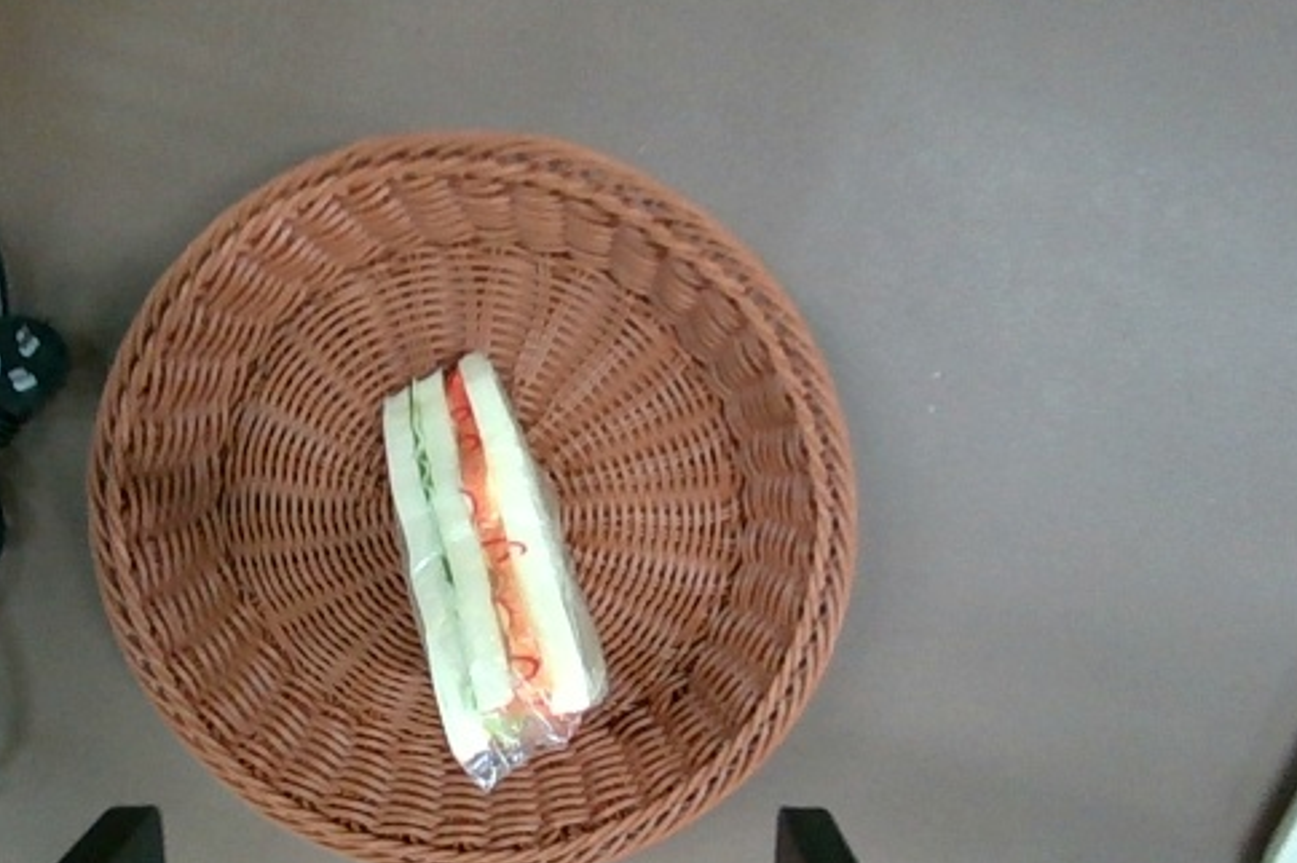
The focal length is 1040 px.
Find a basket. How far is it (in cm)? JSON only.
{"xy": [671, 389], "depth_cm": 41.8}
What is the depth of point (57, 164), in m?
0.42
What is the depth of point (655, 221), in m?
0.36
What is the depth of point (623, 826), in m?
0.41
